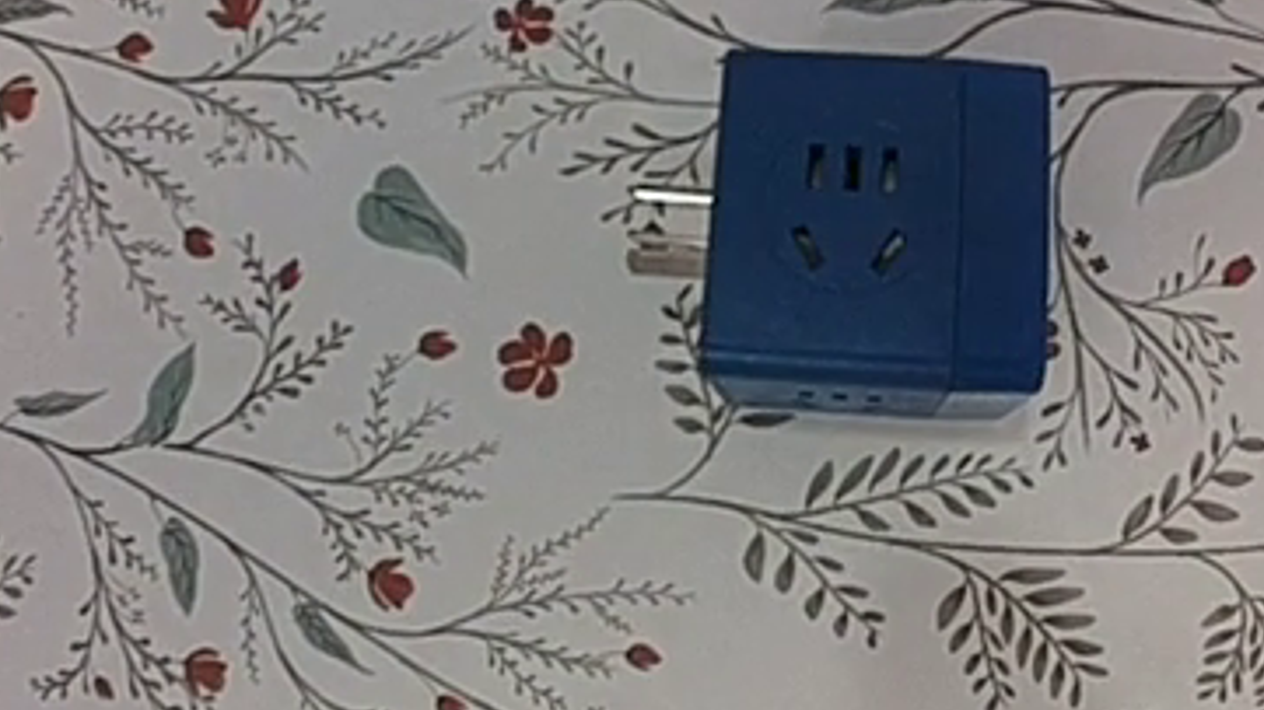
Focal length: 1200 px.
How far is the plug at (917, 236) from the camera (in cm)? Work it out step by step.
True span ≈ 5.7 cm
Opposite edges: (713, 226), (1049, 244)
Span in the image = √((1049 - 713)² + (244 - 226)²) = 336 px
Depth = focal length · true span / span in the image = 1200 · 5.7 / 336 = 20.4 cm
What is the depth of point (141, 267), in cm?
28.0
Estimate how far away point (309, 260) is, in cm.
27.4
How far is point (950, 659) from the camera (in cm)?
23.3
